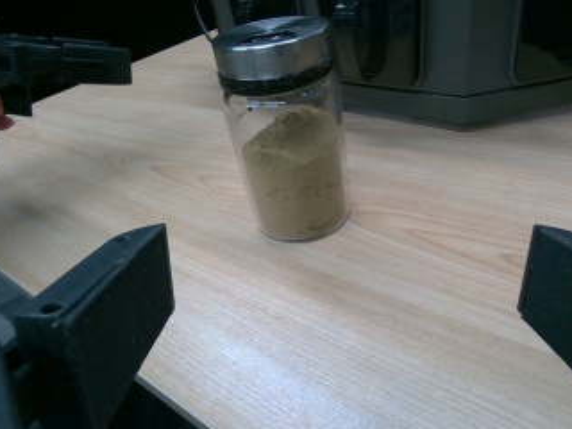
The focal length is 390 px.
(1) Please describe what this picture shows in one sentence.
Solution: A glass jar with a metallic lid, partly filled with a brownish-green powder, stands on a light wood-grain table in front of a dark object, with black gripper jaws visible at the edges.
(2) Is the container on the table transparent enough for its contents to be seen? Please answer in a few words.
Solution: Yes, it is transparent.
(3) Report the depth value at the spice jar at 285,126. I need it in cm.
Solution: 16.7
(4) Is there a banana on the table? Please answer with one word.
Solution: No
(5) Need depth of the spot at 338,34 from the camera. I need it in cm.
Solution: 24.8
